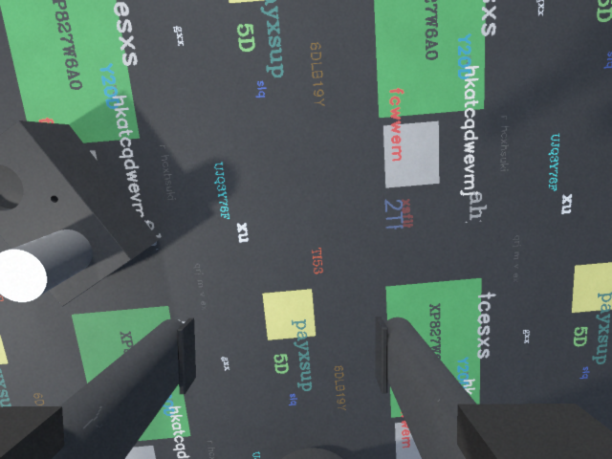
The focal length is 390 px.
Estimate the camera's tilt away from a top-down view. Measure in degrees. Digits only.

13

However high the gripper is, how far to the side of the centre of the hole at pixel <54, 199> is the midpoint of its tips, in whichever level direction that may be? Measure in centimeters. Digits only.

17.1

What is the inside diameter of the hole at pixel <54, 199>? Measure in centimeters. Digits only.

0.5

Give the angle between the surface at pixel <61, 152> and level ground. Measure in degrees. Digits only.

90

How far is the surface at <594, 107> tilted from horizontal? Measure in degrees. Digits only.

0

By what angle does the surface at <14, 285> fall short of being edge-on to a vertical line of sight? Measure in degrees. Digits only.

90

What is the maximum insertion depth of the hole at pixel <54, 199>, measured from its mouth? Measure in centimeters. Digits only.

0.5

